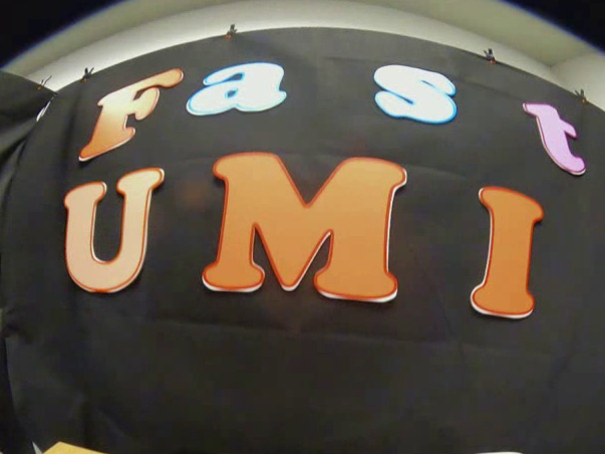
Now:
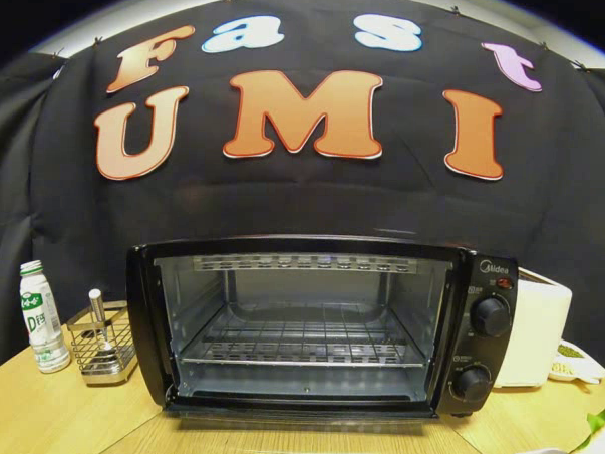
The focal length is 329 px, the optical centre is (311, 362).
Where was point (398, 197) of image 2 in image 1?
[411, 349]
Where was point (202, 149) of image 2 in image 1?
[180, 266]
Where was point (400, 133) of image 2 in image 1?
[420, 255]
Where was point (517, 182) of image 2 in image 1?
[547, 314]
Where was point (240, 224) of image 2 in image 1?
[222, 373]
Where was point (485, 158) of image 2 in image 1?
[517, 288]
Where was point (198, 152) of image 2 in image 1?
[175, 269]
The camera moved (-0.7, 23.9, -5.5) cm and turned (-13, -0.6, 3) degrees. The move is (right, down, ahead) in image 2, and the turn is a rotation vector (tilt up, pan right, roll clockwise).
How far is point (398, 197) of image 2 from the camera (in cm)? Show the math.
Same point in image 1: (411, 349)
Lens distortion: too large to triangulate
Depth by eye ≈ 59.7 cm
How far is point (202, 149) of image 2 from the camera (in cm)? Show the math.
Same point in image 1: (180, 266)
Lens distortion: too large to triangulate
Depth by eye ≈ 54.0 cm
